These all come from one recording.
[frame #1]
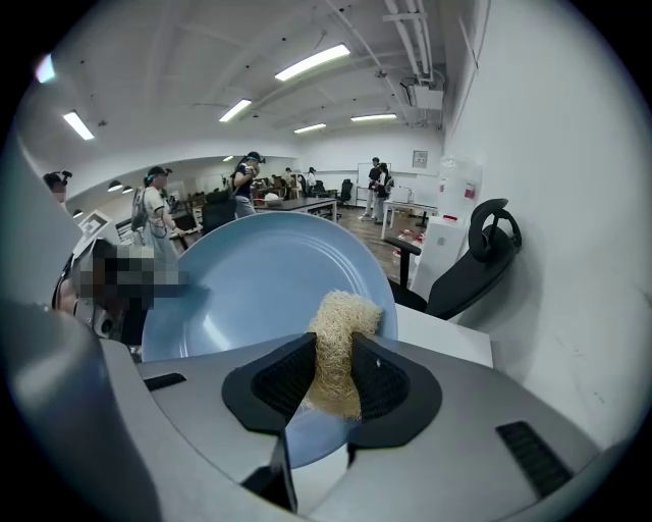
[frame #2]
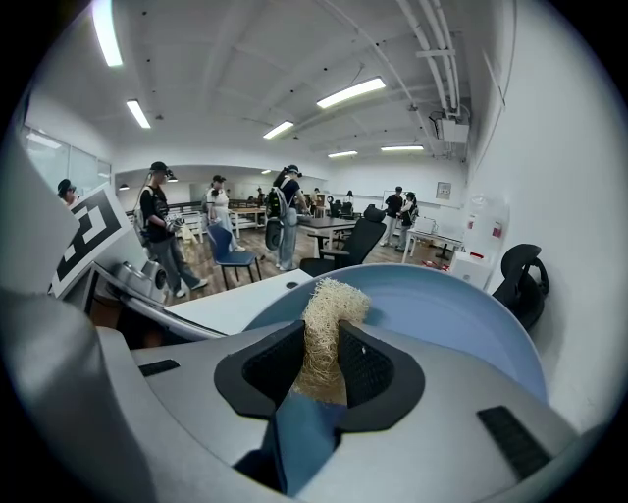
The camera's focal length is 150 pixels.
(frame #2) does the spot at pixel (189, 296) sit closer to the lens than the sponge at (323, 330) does No.
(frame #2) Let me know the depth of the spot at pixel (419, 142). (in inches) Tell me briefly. It's roughly 130.3 in from the lens.
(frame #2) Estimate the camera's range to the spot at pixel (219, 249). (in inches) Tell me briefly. About 53.8 in.
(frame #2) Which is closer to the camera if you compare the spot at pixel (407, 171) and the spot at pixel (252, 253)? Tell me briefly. The spot at pixel (252, 253), it seems.
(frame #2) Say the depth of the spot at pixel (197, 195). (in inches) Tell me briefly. Roughly 146.4 in from the viewpoint.
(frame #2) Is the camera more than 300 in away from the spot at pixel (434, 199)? No.
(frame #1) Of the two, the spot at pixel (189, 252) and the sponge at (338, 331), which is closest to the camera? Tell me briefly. It's the sponge at (338, 331).
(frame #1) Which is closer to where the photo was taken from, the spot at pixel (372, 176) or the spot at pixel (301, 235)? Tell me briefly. It looks like the spot at pixel (301, 235) is nearer.
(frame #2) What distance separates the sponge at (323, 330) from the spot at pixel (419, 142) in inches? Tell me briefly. Roughly 212.1 in.
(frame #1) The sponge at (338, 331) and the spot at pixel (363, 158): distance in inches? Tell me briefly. I get 239.3 in.
